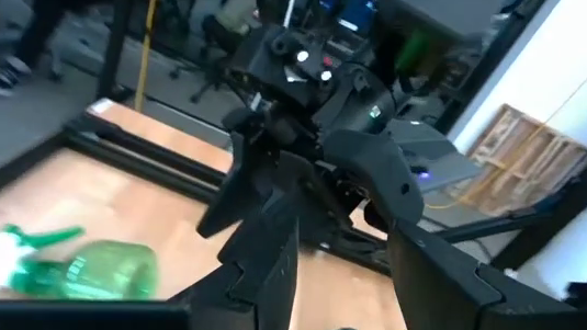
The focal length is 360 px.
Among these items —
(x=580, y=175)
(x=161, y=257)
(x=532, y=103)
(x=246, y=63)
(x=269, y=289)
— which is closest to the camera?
(x=269, y=289)

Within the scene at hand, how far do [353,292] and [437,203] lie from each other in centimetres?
300.6

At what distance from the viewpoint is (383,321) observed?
52.2 cm

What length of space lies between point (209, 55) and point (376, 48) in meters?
3.380

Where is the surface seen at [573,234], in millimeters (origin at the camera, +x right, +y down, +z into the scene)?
(2500, 618, 3019)

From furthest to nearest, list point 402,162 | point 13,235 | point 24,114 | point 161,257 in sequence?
point 24,114 → point 161,257 → point 13,235 → point 402,162

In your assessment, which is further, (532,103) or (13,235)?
(532,103)

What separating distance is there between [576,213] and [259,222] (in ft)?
1.803

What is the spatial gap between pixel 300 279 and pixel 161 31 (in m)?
3.311

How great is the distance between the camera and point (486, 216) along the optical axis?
3.527 m

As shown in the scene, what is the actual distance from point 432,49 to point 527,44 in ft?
11.273

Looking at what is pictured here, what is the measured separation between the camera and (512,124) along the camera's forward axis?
315.6cm

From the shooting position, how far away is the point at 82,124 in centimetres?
55.7

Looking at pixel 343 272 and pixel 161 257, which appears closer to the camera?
pixel 161 257

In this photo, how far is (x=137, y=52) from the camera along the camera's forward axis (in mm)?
2826

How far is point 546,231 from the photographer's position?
0.545m

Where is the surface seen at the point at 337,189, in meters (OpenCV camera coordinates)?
(0.026, 0.015, 0.211)

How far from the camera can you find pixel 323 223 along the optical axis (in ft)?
0.726

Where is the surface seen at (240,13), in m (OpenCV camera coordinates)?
(-0.399, -1.158, 2.747)

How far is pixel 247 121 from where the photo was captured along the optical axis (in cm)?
28.3

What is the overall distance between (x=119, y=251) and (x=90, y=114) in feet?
1.121

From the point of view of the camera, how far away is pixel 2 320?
0.036 meters

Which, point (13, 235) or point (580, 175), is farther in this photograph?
point (580, 175)
